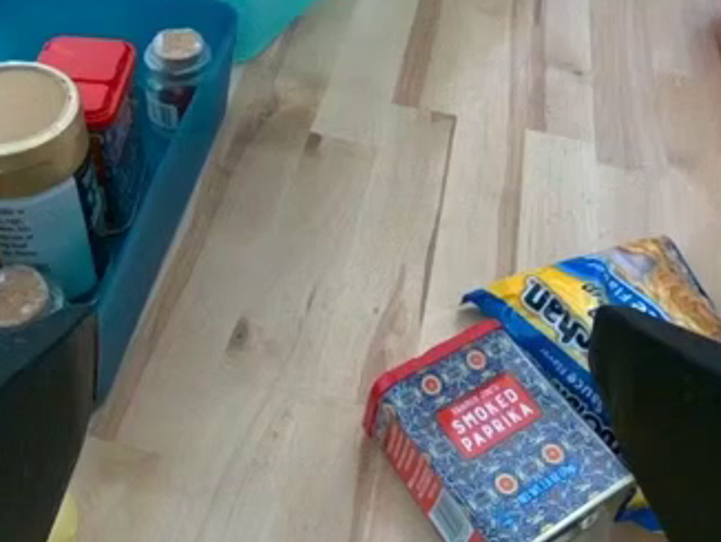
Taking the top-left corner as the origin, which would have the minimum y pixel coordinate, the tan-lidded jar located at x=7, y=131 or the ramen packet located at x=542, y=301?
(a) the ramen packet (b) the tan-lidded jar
(b) the tan-lidded jar
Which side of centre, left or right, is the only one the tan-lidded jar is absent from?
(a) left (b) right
(b) right
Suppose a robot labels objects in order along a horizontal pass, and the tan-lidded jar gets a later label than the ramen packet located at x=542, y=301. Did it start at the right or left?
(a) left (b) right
(b) right
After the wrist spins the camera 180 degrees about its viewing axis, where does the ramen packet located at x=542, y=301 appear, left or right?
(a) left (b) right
(a) left
